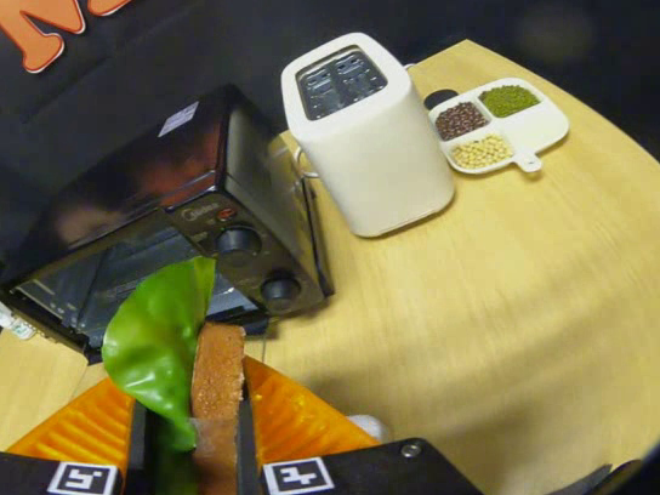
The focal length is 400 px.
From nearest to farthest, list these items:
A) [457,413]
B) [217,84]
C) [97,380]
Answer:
[457,413] < [97,380] < [217,84]

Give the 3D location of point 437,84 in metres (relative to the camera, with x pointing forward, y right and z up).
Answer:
(0.553, 0.184, 0.269)

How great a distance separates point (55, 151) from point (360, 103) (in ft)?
2.375

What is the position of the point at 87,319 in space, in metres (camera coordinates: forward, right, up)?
(0.416, -0.286, -0.112)

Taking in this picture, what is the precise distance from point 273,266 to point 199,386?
8.56 inches

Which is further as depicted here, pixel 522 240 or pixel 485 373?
pixel 522 240

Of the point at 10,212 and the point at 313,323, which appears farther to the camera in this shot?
the point at 10,212

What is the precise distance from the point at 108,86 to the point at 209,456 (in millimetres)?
744

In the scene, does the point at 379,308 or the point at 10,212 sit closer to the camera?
the point at 379,308

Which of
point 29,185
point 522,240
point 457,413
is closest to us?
point 457,413

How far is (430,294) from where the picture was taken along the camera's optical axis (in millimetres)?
354

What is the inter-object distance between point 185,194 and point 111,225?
78 mm

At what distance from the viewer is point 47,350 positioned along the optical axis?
0.508 metres

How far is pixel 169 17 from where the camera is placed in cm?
51.7

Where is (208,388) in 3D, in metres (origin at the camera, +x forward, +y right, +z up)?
(0.106, -0.032, -0.048)

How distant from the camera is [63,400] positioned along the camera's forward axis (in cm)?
43.1

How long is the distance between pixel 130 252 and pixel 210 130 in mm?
304

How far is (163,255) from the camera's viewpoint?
1.640 ft

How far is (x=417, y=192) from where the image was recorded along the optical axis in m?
0.369

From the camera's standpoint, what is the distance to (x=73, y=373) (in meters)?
0.455

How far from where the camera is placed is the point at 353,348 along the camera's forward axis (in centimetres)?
35.1

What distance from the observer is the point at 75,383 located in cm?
44.2

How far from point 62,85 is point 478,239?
75.4 centimetres
